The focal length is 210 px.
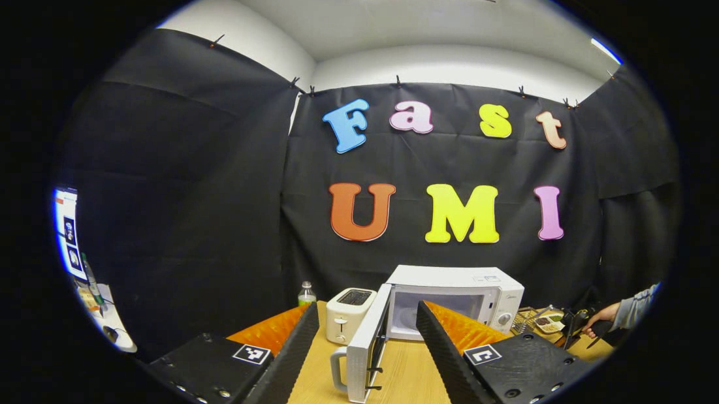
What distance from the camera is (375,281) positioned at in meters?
0.863

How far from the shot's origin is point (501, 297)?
392mm

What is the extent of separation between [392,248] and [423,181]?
373 millimetres

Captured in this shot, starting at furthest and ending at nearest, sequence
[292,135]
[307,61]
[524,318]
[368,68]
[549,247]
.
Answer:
[307,61]
[368,68]
[292,135]
[549,247]
[524,318]

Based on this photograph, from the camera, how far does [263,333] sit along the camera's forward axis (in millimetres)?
88

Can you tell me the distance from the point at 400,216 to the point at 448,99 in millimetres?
775

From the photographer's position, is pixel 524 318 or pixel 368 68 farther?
pixel 368 68

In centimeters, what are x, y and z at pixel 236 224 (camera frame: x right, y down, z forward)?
(-55.2, 10.3, 81.1)

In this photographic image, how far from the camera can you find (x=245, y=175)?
0.869 m

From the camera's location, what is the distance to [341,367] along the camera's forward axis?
1.213ft

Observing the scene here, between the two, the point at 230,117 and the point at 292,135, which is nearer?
the point at 230,117

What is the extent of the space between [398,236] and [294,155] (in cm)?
73.1

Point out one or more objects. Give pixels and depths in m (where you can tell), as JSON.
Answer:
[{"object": "wooden table", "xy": [409, 391]}, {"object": "white toaster", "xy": [348, 314], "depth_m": 0.486}, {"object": "bottle", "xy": [306, 292], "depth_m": 0.573}, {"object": "white microwave", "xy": [454, 294], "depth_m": 0.472}]

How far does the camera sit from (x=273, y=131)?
1001mm

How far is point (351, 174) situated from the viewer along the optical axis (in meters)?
1.009

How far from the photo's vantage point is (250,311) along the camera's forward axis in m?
0.773

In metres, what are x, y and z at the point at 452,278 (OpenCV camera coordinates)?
(0.288, 0.268, 0.562)

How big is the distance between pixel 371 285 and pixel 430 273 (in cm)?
33.3
